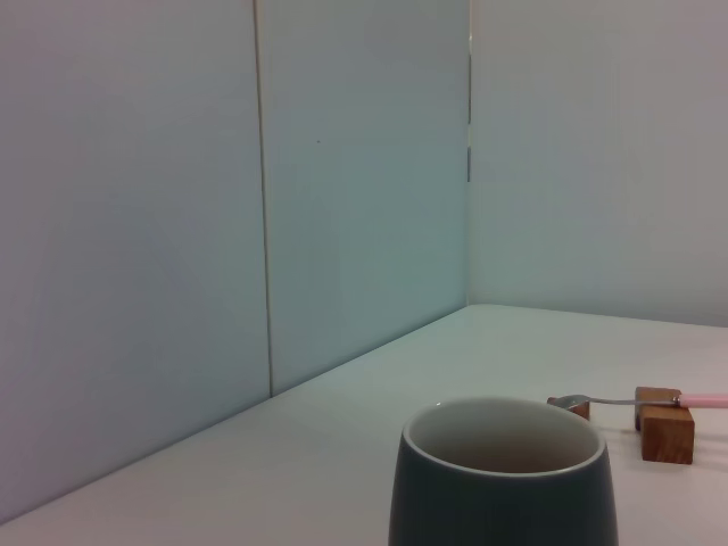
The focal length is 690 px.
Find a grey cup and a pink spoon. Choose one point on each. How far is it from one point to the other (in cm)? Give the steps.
Grey cup: pixel (503, 476), depth ≈ 24.4 cm
Pink spoon: pixel (637, 400), depth ≈ 47.7 cm
Offset across the image ≈ 14.1 cm
Depth offset = 47.7 - 24.4 = 23.3 cm
Distance = sqrt(offset across the image^2 + depth offset^2) = sqrt(14.1^2 + 23.3^2) = 27.2 cm
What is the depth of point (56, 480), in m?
0.427
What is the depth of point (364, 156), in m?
0.689
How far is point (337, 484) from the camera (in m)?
0.431
